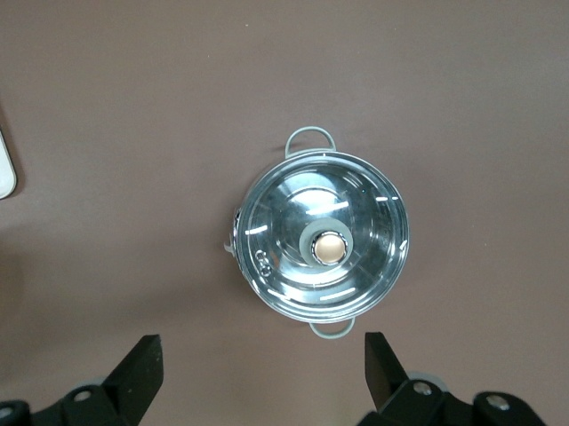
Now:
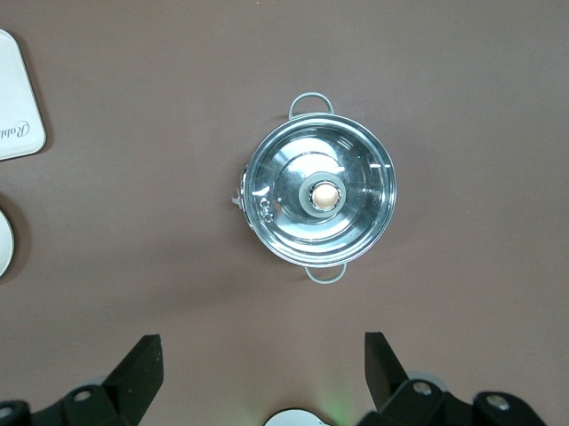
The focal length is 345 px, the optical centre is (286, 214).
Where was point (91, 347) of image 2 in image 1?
hidden
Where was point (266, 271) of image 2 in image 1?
[265, 317]
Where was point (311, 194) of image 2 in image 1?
[314, 246]
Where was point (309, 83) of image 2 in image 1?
[307, 111]
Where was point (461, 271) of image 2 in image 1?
[481, 309]
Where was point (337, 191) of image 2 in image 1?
[343, 241]
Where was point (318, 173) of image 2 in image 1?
[321, 220]
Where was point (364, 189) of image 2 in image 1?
[371, 233]
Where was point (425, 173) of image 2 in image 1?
[438, 205]
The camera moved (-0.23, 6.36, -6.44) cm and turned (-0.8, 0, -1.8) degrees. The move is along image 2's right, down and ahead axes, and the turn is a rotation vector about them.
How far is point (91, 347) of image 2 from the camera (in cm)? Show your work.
Match in image 1: hidden, so can't triangulate
Estimated depth ≈ 70.5 cm
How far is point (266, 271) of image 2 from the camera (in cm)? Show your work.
Match in image 1: (265, 317)
Lens distortion: small
Corrected for the turn = (265, 317) rotated by (0.8, 0, 1.8) degrees = (262, 311)
Shift in y = 311 − 271 = 40 px
Pixels from centre = 311 − 214 = 97 px
Depth = (focal length × move down − pixels from centre × move ahead) ÷ shift = (345 × 6.36 − 97 × (-6.44)) ÷ 40 = (2194.2 − (-624.68)) ÷ 40 = 2818.88 ÷ 40 = 70.5 cm
